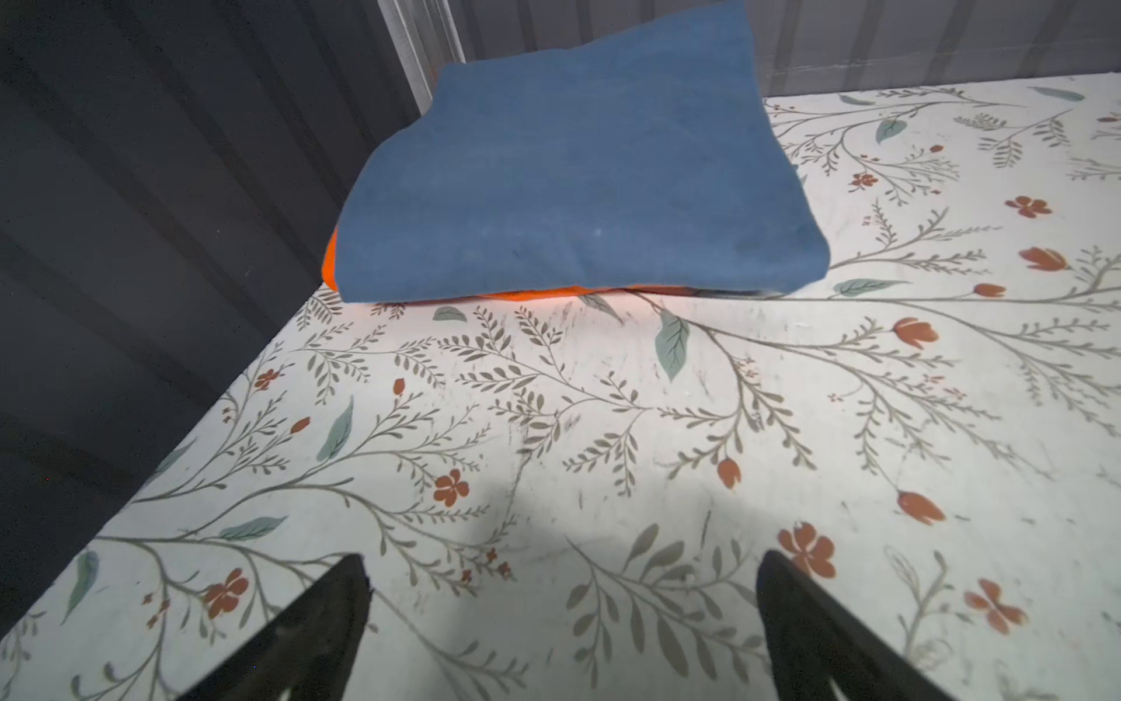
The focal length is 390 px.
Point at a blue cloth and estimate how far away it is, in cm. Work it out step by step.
Location: (589, 166)
Edges: (337, 242), (776, 142)
Size in the image = √((776 - 337)² + (242 - 142)²) = 450 px
Physical size ≈ 23.0 cm
Distance = focal length × physical size / size in the image = 390 × 23.0 / 450 = 19.9 cm
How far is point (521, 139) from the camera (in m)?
0.23
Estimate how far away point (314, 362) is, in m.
0.22
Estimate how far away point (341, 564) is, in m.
0.09
